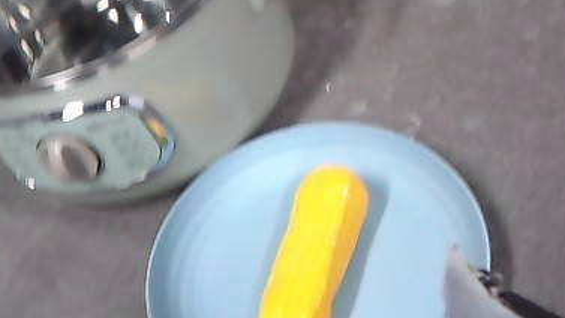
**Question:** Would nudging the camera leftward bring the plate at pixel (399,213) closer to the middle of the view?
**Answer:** no

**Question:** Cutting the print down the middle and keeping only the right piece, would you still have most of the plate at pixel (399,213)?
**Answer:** yes

